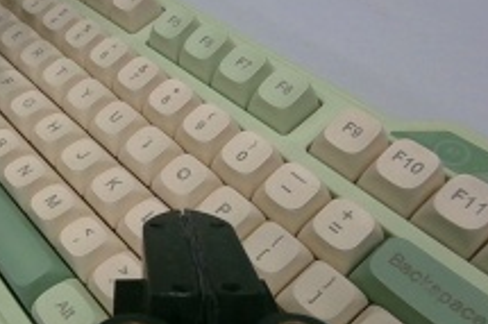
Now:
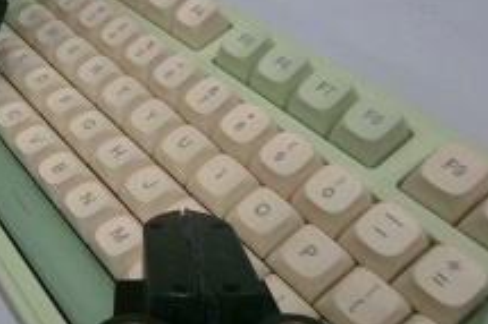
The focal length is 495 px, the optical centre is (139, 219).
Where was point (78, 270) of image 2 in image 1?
[14, 235]
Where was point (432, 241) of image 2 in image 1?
[333, 195]
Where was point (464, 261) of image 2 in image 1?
[355, 210]
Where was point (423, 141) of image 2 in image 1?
[328, 108]
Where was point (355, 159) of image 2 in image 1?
[270, 127]
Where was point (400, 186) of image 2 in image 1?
[309, 150]
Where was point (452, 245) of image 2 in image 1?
[348, 198]
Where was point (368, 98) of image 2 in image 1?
[282, 71]
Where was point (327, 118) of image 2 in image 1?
[246, 91]
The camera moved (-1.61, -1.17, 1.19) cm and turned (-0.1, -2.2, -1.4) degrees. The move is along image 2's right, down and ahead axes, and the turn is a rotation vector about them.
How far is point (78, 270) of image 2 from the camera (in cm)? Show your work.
In image 1: (14, 235)
Lens distortion: small
Without the rotation = (14, 235) rotated by (0.1, 2.2, 1.4) degrees = (34, 231)
Shift in x = 34 − 78 = -44 px
Pixels from centre = 34 − 139 = -105 px
Depth = (focal length × move right − pixels from centre × move ahead) / shift = (495 × (-1.61) − (-105) × 1.19) / (-44) = (-796.95 − (-124.95)) / (-44) = -672 / (-44) = 15.3 cm
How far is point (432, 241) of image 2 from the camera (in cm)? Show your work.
In image 1: (333, 195)
Lens distortion: small
Without the rotation = (333, 195) rotated by (0.1, 2.2, 1.4) degrees = (356, 199)
Shift in x = 356 − 432 = -76 px
Pixels from centre = 356 − 139 = 217 px
Depth = (focal length × move right − pixels from centre × move ahead) / shift = (495 × (-1.61) − 217 × 1.19) / (-76) = (-796.95 − 258.23) / (-76) = -1055.18 / (-76) = 13.9 cm
